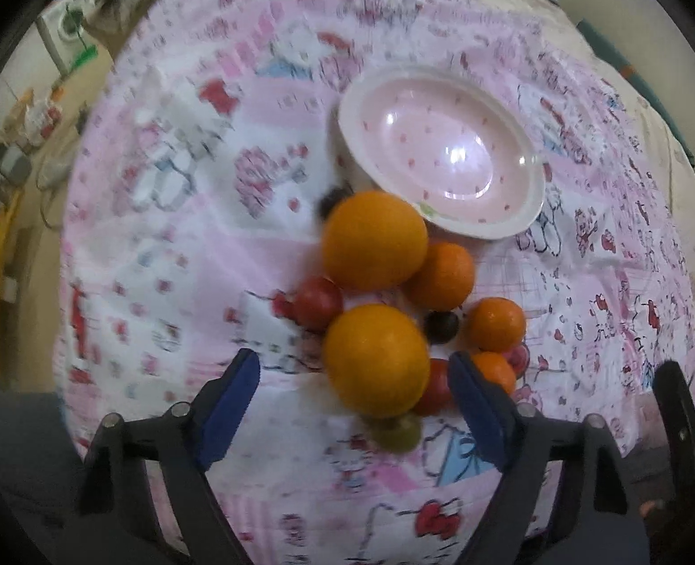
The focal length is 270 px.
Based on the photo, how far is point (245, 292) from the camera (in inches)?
6.12

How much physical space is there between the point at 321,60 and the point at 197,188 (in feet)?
0.603

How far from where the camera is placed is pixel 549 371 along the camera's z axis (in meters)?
0.173

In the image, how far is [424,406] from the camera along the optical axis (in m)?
0.148

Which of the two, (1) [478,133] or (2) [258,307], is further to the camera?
(1) [478,133]

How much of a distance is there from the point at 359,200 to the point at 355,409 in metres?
0.113

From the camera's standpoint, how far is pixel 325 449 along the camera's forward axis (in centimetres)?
14.2

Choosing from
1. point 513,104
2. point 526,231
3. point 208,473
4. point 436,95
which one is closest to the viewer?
point 208,473

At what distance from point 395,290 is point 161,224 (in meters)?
0.162

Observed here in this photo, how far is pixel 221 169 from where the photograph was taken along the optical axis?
0.167m

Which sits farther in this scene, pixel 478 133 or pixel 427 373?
pixel 478 133

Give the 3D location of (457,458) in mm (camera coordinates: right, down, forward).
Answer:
(74, 120, 148)

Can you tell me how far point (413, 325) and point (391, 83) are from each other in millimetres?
229

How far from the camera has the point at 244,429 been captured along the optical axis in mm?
133

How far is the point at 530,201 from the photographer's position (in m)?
0.200

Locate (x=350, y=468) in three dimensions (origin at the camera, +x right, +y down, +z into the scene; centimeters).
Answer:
(0.1, 11.5, 14.1)

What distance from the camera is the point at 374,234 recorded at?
14.1 centimetres

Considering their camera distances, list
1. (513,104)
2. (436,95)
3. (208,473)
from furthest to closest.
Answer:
(513,104) → (436,95) → (208,473)

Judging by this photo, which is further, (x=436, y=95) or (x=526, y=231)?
(x=436, y=95)

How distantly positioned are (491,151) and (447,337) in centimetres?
19.5

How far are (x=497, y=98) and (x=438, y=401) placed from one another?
359mm

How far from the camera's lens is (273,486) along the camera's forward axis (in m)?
0.125

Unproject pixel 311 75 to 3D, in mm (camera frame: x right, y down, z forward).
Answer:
(-34, -194, 202)
